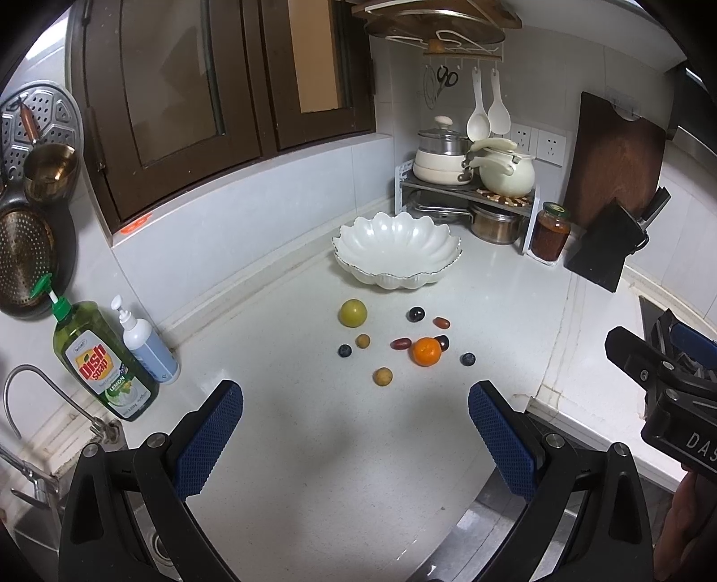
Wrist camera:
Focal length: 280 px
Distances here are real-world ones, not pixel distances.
The Euclidean distance from the spot at column 343, row 387 to the spot at column 157, row 280 measures 39 cm.
As for the spot at column 419, row 291 and the spot at column 140, row 294, the farther away is the spot at column 419, row 291.
The real-world distance between the spot at column 419, row 291 and the spot at column 486, row 370 is approximately 22 cm.
The 3D distance between the spot at column 140, row 294 and the spot at column 164, row 412 comes to 22 cm.
Along the camera's viewing axis, the spot at column 309, row 495 is 28 cm out.
The depth of the spot at column 157, row 280 is 41 cm.
